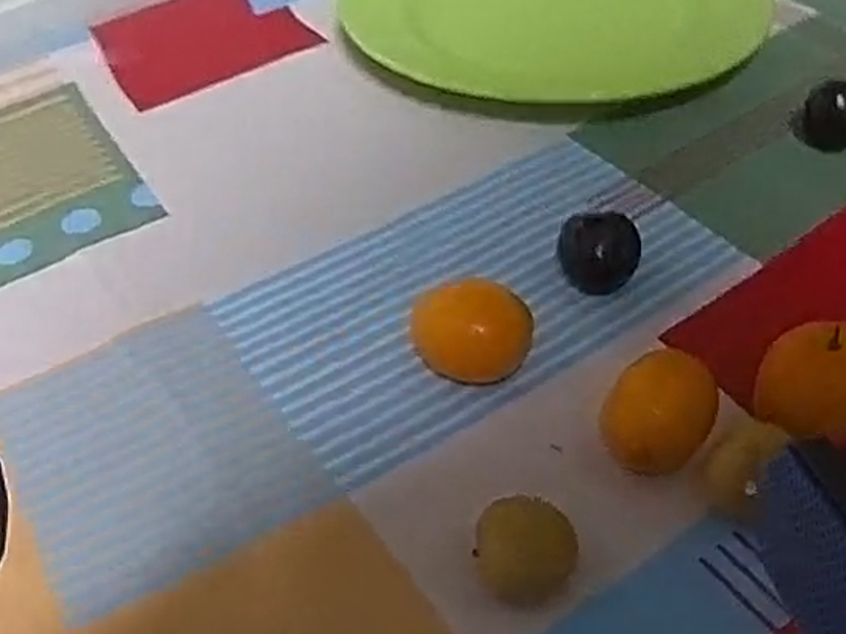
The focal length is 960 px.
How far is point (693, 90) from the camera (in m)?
0.418
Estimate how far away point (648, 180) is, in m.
0.367
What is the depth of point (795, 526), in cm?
9.8
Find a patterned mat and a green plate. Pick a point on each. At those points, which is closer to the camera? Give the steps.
Patterned mat: at (235, 620), depth ≈ 22.9 cm
Green plate: at (554, 10), depth ≈ 48.5 cm
Comparison: 22.9 < 48.5
Closer to the camera: patterned mat
